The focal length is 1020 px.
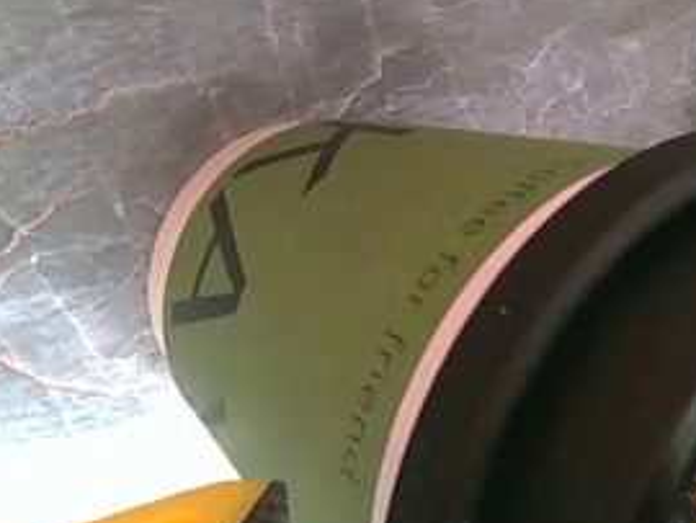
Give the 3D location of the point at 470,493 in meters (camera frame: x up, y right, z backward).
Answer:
(-0.022, 0.012, -0.097)

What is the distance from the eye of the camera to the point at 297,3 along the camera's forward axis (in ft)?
0.640

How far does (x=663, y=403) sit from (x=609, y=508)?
11 mm

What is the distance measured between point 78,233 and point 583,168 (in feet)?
0.334

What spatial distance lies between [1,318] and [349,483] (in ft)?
0.297

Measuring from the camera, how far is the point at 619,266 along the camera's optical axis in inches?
4.10

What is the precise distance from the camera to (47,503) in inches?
7.76

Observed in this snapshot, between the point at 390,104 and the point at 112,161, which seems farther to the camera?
the point at 390,104

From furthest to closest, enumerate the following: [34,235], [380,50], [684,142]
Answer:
[380,50] → [34,235] → [684,142]

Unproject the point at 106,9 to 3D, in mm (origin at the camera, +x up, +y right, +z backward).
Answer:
(44, -41, -177)

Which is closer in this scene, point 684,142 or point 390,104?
point 684,142

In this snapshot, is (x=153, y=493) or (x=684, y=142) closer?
(x=684, y=142)

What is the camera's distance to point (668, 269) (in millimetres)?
103

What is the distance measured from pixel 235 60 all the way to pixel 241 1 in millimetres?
11

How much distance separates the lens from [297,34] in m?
0.197

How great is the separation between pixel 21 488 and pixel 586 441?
0.422 ft

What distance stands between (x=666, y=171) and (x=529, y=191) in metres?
0.017

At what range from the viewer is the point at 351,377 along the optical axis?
12.0 cm

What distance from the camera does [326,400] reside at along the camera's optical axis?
12.4 centimetres

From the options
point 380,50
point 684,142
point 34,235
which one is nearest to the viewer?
point 684,142

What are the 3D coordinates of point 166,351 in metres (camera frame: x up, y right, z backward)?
(-0.015, -0.031, -0.185)

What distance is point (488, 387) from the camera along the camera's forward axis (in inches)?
3.81

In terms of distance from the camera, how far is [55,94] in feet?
0.580
